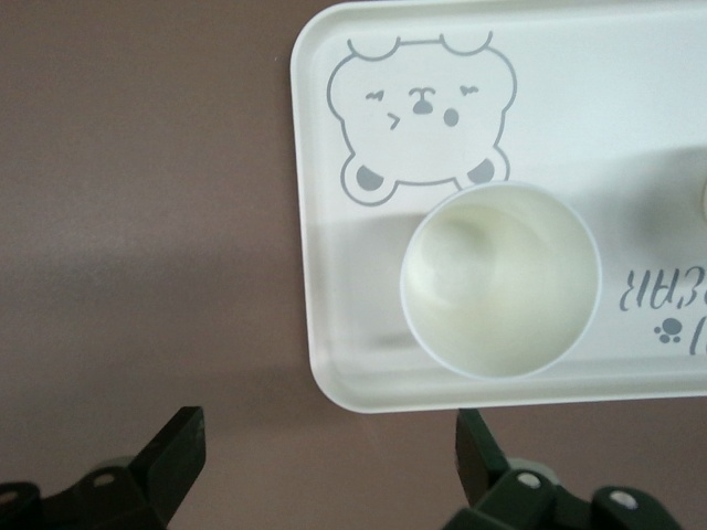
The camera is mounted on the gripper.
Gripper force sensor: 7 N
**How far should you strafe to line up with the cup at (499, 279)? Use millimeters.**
Maybe 91 mm to the right.

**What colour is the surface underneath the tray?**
The surface underneath the tray is brown.

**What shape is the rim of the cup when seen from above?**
The rim of the cup is round.

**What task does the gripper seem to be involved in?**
It seems to be picking up a cup from a tray or placing it there.

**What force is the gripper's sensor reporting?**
The gripper's force sensor is reporting 7 N.

